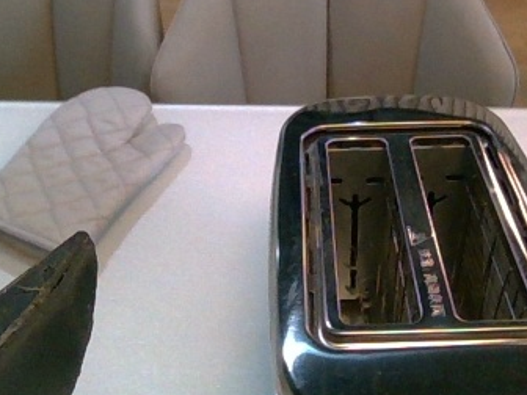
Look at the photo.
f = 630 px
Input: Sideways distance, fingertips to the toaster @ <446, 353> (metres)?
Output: right by 0.054
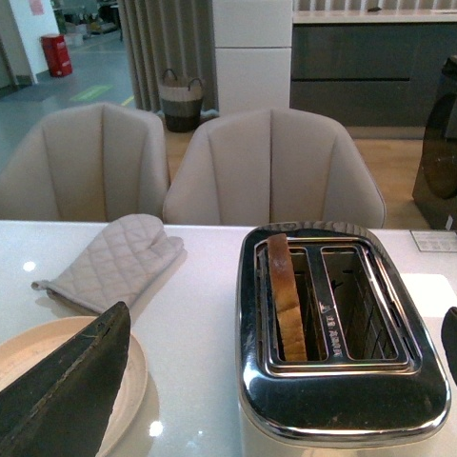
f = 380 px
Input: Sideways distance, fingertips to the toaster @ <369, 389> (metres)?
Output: right by 0.071
